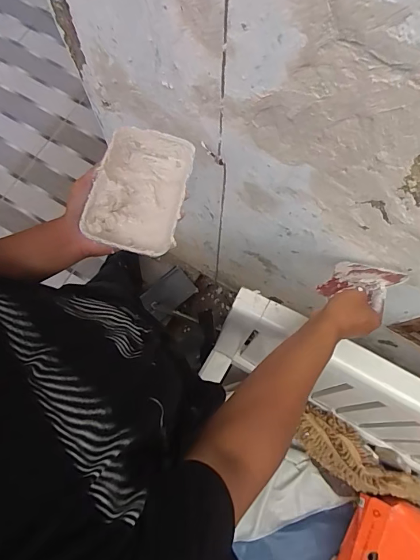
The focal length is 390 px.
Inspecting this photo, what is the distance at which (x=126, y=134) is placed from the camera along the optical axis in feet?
1.73

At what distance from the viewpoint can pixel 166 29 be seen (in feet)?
1.52

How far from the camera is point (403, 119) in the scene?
39.6 centimetres

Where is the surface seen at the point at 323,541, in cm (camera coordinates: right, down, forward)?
(25.6, 59.2, 88.2)

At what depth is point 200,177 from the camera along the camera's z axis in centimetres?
76.4

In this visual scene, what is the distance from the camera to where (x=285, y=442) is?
425 millimetres

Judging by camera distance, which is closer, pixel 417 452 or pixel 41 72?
pixel 417 452

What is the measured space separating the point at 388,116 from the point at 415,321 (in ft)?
1.76

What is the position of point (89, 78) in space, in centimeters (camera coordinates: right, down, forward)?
(-20.4, -34.2, 66.1)

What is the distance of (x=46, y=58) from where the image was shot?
1.75 m

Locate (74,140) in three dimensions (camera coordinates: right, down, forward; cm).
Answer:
(-57.1, -58.8, 164.2)

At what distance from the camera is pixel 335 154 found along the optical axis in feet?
1.62

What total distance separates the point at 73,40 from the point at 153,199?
0.974 ft

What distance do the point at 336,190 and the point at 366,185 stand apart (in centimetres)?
5.1

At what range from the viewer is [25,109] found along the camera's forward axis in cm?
169.6

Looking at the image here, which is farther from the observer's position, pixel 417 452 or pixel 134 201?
pixel 417 452

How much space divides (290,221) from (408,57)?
0.39 m

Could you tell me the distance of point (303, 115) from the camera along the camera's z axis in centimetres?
46.2

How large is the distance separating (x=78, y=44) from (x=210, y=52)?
0.26 meters

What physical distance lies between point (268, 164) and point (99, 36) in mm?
300

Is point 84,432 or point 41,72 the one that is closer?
point 84,432

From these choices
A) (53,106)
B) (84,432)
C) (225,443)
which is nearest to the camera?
(84,432)

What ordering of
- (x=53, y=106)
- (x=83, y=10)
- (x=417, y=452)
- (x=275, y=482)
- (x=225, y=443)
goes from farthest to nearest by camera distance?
(x=53, y=106) → (x=275, y=482) → (x=417, y=452) → (x=83, y=10) → (x=225, y=443)
